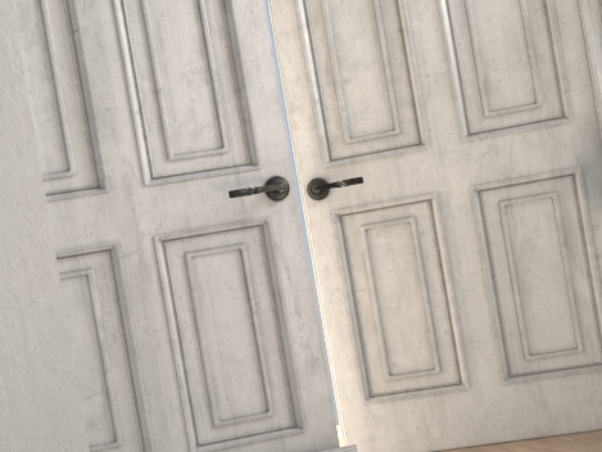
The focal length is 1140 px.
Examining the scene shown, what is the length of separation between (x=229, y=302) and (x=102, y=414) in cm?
53

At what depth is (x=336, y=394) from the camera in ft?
13.4

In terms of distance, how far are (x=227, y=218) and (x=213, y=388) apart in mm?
540

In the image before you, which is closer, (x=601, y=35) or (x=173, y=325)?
(x=173, y=325)

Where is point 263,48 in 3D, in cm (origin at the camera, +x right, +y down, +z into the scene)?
(-12, -57, 368)

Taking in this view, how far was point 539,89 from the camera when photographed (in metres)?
3.96

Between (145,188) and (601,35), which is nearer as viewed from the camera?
(145,188)

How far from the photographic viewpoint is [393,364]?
4.05 m

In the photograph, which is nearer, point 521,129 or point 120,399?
point 120,399

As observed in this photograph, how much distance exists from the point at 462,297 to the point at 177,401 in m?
1.10

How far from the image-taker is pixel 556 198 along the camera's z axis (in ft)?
13.0

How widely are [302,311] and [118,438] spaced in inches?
27.8

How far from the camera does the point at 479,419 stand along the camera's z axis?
3981 mm

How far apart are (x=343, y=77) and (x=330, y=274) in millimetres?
699

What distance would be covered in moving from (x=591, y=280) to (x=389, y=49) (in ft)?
3.49

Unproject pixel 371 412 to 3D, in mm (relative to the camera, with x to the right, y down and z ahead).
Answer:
(251, 666, 4043)

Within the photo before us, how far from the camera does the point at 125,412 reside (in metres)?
3.51

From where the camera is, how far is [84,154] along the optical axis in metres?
3.54

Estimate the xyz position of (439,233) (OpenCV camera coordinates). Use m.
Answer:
(0.48, 0.03, 4.01)

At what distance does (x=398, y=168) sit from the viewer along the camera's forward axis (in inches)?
159

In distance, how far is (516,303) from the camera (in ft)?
13.0
